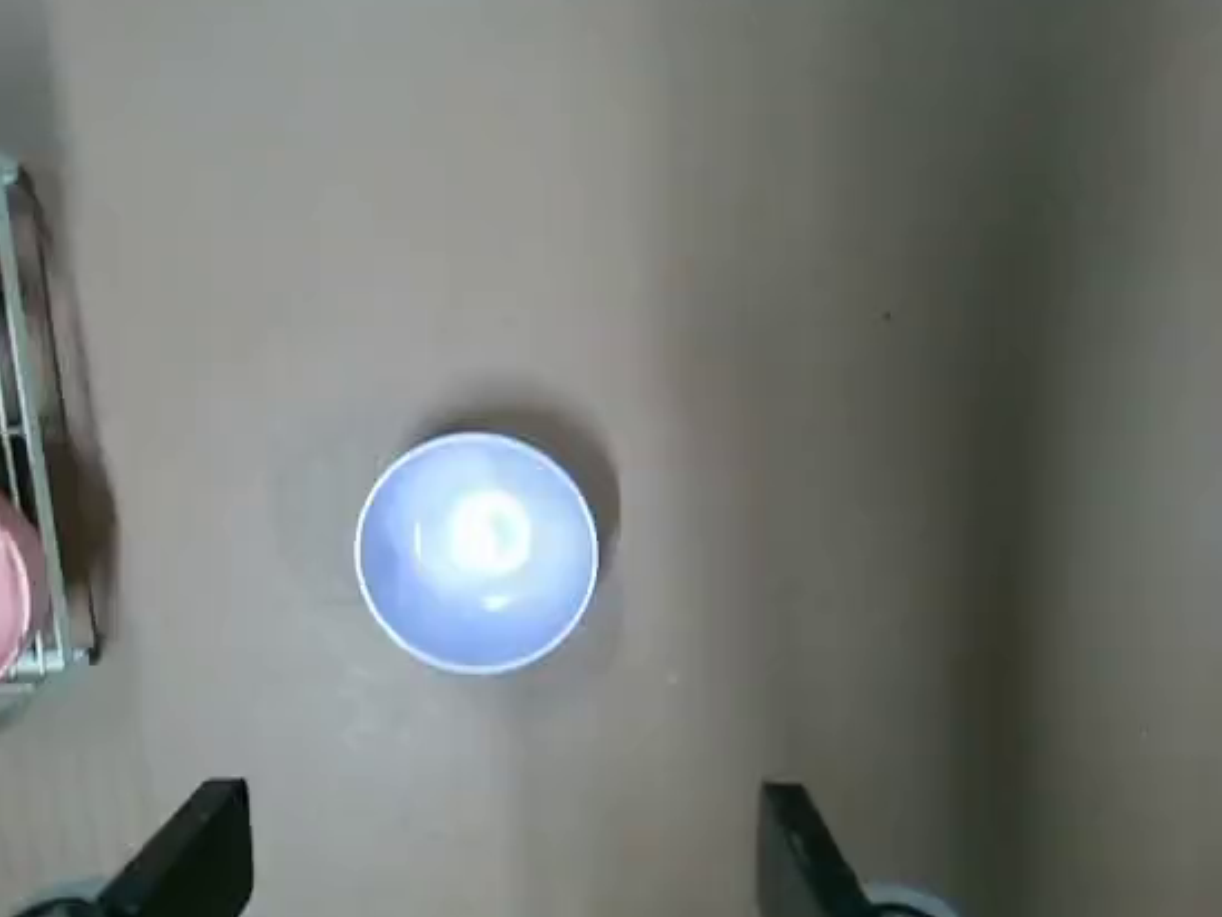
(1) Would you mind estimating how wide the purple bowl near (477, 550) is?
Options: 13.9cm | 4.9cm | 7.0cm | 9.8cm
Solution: 13.9cm
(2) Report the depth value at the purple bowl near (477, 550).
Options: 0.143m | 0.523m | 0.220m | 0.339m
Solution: 0.523m
